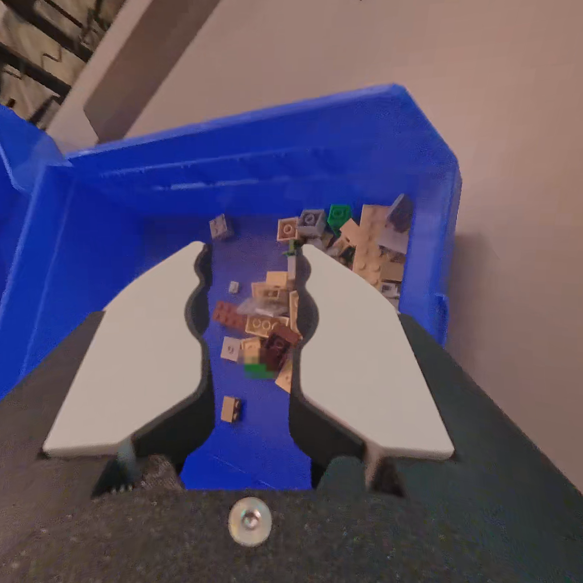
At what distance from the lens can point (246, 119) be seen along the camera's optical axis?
0.166 metres

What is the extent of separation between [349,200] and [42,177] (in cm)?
24.0

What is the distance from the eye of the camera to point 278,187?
0.224m

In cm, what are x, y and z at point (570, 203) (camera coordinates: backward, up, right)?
(-19.0, 4.5, 13.6)

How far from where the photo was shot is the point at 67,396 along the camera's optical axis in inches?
2.64

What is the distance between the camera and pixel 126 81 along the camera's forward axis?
0.419 metres

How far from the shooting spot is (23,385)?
6.8 cm

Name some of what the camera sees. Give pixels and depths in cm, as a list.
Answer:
- blue bin (116, 263): 32.6 cm

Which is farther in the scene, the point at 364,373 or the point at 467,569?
the point at 364,373

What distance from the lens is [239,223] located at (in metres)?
0.288

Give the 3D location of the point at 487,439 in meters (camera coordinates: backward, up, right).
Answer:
(-0.069, -0.026, 0.034)

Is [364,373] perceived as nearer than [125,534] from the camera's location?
No

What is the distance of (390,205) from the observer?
0.207m

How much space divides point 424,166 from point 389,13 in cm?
16.5

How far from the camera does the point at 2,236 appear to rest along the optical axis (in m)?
0.515

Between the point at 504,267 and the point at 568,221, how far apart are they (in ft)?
0.113

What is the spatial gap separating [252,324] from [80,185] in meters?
0.195
